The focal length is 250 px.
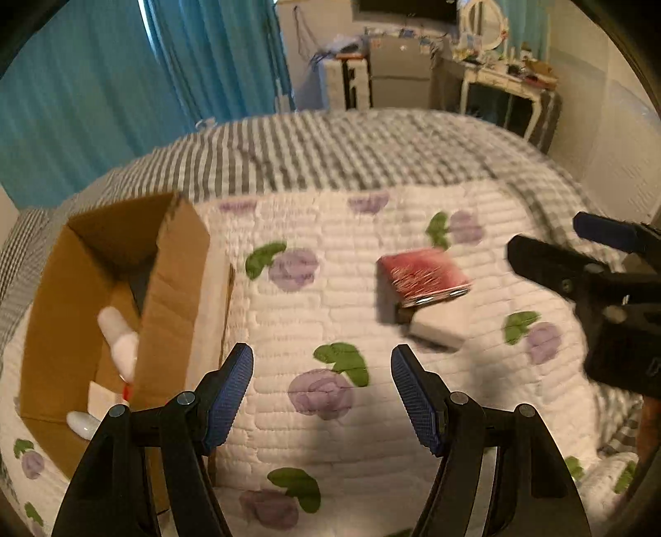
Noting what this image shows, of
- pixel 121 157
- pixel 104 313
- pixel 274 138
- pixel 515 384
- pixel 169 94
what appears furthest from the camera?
pixel 169 94

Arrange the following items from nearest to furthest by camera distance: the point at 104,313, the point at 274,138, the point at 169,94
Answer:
1. the point at 104,313
2. the point at 274,138
3. the point at 169,94

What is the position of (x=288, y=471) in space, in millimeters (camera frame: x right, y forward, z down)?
(-23, 152, 142)

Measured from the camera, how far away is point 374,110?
1.220 ft

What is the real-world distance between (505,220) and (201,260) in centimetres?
31.3

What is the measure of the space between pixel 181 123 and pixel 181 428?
220.9cm

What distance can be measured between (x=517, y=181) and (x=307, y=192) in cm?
27.1

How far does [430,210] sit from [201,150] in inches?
13.34

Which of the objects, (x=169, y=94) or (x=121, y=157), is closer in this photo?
(x=121, y=157)

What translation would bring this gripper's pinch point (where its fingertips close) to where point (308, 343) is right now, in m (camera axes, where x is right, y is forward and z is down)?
(-0.009, 0.074, 0.015)

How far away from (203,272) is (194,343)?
0.051 metres

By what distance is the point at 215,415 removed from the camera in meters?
0.069

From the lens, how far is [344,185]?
0.281 meters

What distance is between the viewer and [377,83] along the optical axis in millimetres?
1178

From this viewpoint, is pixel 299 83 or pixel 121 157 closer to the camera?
pixel 121 157

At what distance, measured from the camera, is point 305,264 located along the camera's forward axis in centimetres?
23.8

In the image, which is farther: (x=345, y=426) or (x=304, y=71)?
(x=304, y=71)

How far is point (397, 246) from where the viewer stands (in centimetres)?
24.7

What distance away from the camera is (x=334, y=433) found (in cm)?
16.6

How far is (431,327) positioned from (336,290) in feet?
0.294

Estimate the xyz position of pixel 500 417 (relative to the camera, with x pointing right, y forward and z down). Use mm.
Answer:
(60, 60, 45)

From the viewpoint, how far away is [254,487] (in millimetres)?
147

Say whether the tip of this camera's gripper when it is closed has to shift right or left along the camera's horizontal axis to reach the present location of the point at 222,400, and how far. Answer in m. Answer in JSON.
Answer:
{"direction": "left", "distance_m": 0.033}

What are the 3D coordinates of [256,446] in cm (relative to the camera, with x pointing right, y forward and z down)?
(-4.9, 16.4, 12.7)

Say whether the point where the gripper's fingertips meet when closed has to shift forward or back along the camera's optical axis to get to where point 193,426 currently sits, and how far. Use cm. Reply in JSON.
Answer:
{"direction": "back", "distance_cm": 6.9}

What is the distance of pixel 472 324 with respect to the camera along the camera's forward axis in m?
0.203

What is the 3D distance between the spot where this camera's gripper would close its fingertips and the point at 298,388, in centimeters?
7.4
